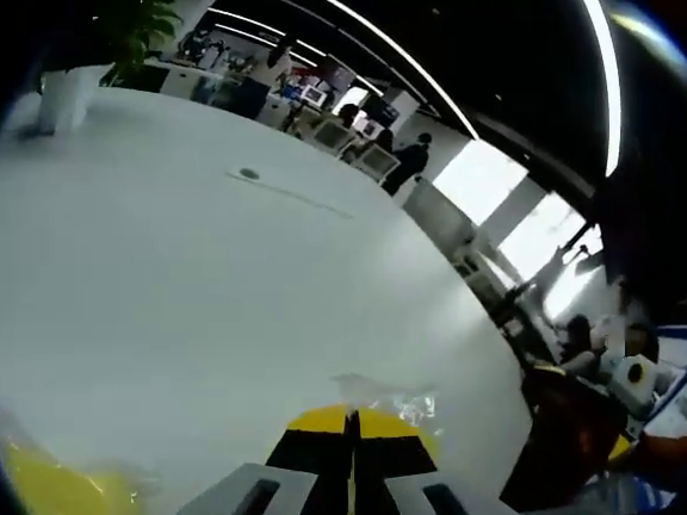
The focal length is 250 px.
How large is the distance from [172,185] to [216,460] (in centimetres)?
31.4

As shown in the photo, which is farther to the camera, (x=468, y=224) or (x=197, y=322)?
(x=468, y=224)

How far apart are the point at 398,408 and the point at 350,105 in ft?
8.867

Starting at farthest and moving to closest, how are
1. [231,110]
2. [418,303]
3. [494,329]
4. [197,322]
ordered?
[231,110] > [494,329] > [418,303] > [197,322]

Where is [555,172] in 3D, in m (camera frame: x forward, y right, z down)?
(2.912, 3.442, -1.578)

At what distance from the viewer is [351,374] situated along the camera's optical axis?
21.6 cm

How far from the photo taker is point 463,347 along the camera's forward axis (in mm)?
398

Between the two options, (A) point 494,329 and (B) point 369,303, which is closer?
(B) point 369,303

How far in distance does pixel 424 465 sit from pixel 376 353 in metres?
0.212

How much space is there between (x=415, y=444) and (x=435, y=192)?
155.0 centimetres

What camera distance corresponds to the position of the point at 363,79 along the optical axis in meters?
5.840

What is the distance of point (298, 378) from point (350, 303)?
13.5cm

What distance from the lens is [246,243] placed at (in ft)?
0.896

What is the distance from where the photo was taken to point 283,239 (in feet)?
1.070

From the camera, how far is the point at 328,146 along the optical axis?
2.498 m

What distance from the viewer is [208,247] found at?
23.2 cm

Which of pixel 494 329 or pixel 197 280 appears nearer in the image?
pixel 197 280

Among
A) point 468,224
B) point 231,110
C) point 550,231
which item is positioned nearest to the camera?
point 468,224

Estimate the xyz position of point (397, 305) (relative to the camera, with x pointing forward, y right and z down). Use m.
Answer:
(0.371, 0.082, 0.072)

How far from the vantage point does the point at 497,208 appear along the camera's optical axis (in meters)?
4.196

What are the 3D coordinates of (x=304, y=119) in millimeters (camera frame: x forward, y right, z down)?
(3043, -533, -1886)

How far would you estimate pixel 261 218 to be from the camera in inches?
13.12

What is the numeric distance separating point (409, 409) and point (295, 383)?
12.7cm
